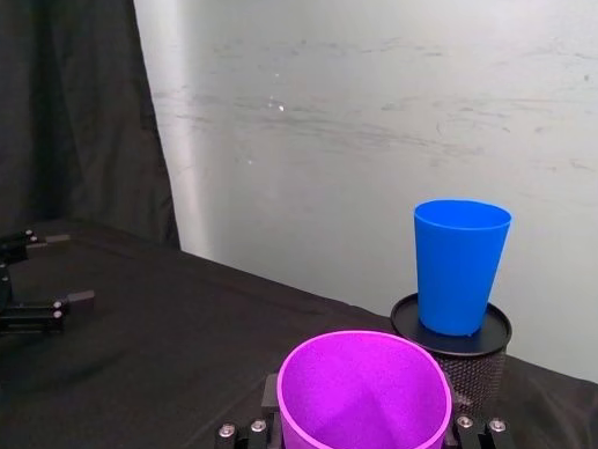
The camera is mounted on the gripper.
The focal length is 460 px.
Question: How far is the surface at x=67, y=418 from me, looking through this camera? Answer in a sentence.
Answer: The camera is separated from the surface at x=67, y=418 by 37.6 cm.

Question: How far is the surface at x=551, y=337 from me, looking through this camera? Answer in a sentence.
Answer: The camera is separated from the surface at x=551, y=337 by 69.9 cm.

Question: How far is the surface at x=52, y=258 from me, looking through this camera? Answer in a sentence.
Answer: The camera is separated from the surface at x=52, y=258 by 67.5 cm.

